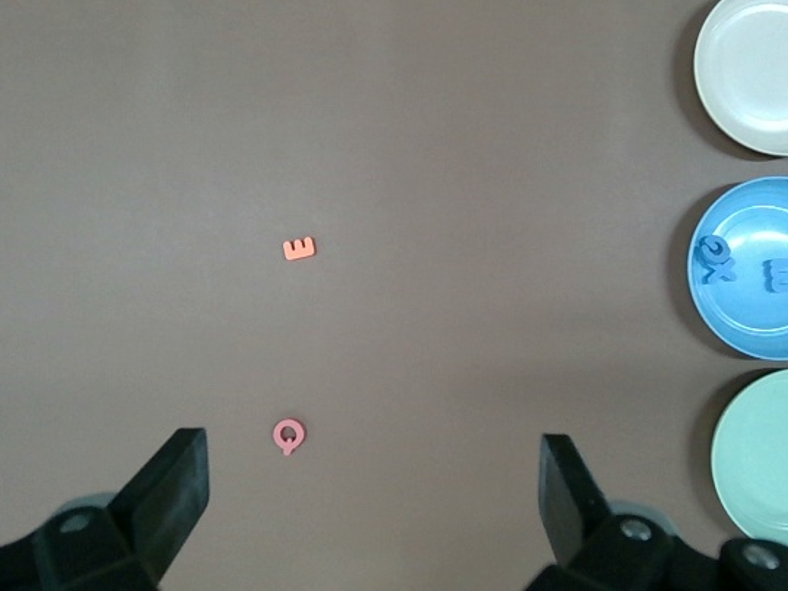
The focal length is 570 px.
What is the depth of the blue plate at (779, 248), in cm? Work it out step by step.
Real span ≈ 19.7 cm
Edge pixels: (778, 177), (778, 359)
Span in the image = 359 - 177 = 182 px
Distance from the camera = focal length × real span / span in the image = 570 × 19.7 / 182 = 61.7 cm
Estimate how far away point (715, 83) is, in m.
0.627
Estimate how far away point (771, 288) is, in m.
0.622
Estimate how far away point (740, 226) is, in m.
0.624
